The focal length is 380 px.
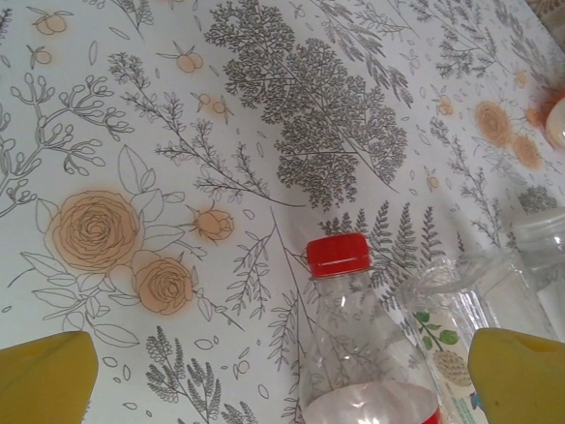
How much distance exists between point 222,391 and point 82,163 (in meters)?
0.13

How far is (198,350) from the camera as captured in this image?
0.600 ft

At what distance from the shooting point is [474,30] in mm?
328

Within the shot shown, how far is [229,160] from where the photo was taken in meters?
0.21

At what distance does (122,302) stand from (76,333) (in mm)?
92

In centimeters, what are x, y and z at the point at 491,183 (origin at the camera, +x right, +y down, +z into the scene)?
(16.3, -2.2, 29.5)

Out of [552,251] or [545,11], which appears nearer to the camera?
[552,251]

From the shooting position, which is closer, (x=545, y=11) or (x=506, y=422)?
(x=506, y=422)

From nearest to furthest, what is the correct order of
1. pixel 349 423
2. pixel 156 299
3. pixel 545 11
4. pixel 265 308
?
1. pixel 349 423
2. pixel 156 299
3. pixel 265 308
4. pixel 545 11

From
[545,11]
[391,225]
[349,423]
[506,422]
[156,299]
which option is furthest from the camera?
[545,11]

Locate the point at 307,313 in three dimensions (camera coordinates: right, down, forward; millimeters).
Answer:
(14, 56, 210)

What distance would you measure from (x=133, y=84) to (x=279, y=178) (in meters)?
0.09

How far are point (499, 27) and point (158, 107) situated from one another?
323mm

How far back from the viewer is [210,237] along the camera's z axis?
19.7cm

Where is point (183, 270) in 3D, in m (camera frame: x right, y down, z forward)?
(-0.050, 0.029, 0.188)

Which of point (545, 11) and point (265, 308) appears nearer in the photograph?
point (265, 308)

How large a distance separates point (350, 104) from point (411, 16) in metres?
0.11

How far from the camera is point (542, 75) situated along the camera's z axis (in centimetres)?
35.6

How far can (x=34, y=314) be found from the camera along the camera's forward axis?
0.16m

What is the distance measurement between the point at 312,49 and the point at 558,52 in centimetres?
28.9

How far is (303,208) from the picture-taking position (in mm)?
222

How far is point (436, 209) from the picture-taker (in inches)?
10.45

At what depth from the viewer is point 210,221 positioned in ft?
0.65
